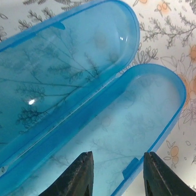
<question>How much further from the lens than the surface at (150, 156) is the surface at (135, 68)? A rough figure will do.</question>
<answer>Around 83 mm.</answer>
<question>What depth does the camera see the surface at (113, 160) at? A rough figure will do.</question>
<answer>Around 152 mm.</answer>
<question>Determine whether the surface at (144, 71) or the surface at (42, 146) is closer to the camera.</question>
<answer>The surface at (42, 146).</answer>
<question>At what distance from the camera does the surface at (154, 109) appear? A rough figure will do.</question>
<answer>Around 173 mm.</answer>
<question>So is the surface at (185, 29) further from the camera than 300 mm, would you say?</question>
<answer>Nope.</answer>
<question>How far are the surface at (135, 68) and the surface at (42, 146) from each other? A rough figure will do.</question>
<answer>Around 103 mm.</answer>
